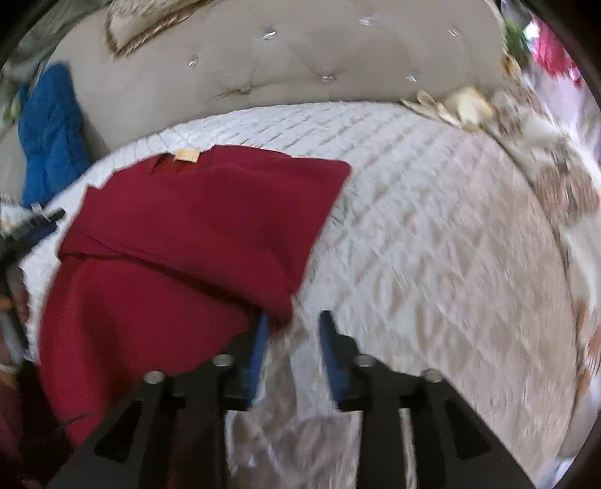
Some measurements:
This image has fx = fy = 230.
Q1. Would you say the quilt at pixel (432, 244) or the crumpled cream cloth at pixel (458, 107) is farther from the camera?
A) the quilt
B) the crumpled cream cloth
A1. B

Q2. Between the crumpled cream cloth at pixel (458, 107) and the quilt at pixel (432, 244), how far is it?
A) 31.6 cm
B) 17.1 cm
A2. A

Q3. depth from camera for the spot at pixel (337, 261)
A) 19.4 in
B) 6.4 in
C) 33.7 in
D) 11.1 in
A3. B

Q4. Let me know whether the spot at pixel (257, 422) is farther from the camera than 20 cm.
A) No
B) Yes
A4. A

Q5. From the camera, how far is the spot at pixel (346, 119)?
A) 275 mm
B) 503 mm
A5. A

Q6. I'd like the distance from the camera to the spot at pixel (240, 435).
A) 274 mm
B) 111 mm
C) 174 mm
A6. B

